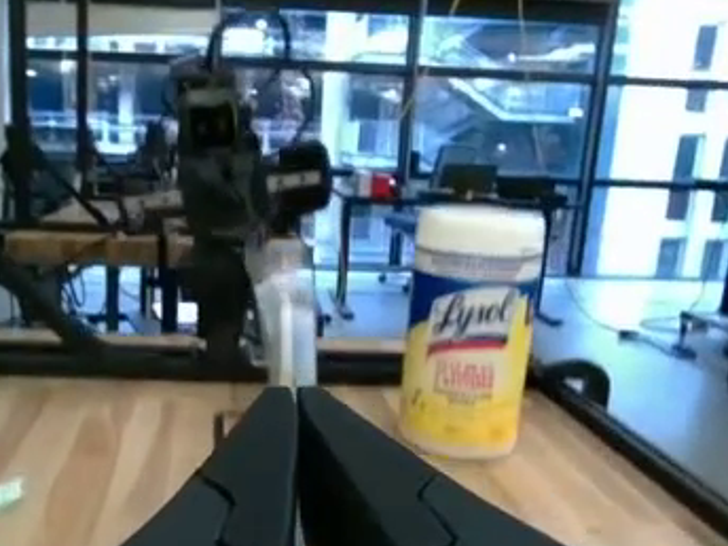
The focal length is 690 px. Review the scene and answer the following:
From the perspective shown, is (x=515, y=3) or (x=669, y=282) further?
(x=669, y=282)

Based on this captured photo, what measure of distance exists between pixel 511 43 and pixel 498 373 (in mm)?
4534

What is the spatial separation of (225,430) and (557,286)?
15.353ft

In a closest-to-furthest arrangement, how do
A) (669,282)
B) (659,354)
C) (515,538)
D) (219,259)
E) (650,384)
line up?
(515,538) → (219,259) → (650,384) → (659,354) → (669,282)

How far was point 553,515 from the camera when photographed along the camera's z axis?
1.749 feet

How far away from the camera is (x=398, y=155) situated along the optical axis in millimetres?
4778

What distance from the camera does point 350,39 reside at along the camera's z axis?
4.576m

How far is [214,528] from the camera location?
0.061 metres

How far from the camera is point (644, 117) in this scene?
5.018 meters

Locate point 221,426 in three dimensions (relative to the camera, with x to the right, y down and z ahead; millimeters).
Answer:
(-133, 143, 626)

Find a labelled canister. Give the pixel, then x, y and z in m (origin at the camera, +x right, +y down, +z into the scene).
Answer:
(475, 333), at (0.088, 0.050, 0.588)

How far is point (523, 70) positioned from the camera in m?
4.823

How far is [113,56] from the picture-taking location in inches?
169.50

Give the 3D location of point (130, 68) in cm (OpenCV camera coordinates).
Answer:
(-151.3, -132.9, 433.3)

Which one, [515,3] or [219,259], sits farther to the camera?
[515,3]

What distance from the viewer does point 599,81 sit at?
16.110 ft

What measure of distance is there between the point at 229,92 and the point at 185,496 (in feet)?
1.750

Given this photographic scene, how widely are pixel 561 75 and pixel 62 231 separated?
3.960 m
